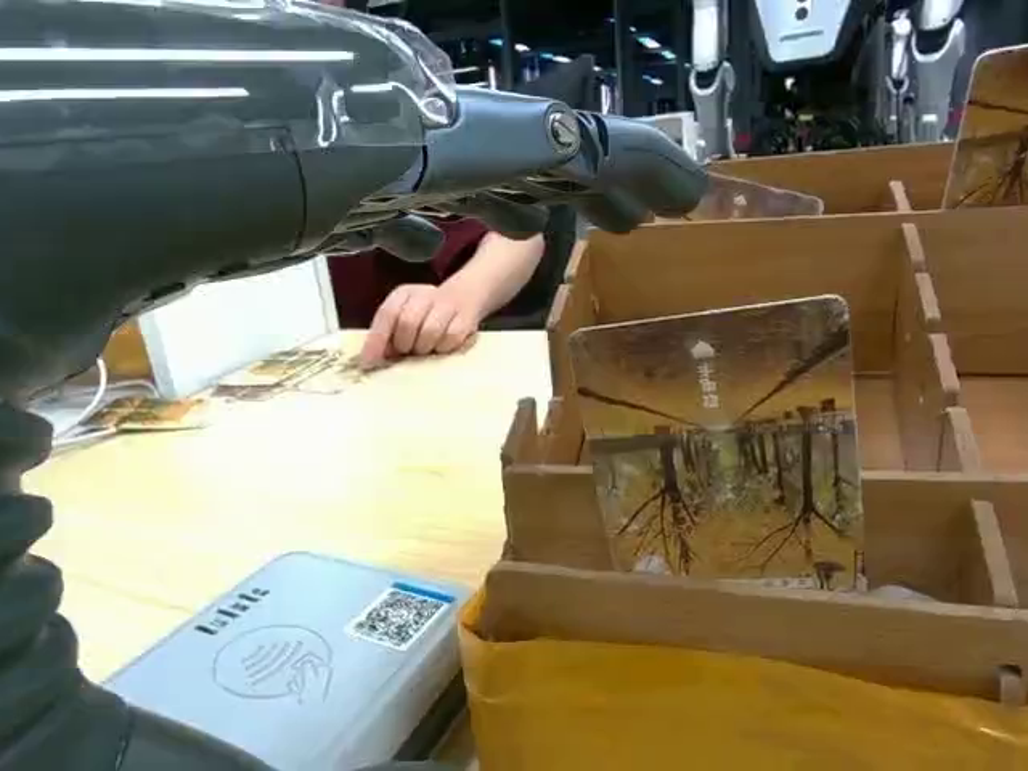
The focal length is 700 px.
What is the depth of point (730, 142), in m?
2.124
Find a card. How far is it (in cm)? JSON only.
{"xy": [715, 392], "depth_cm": 13.6}
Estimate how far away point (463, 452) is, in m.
0.415
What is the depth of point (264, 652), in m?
0.185
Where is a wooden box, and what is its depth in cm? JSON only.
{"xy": [1022, 305], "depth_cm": 19.7}
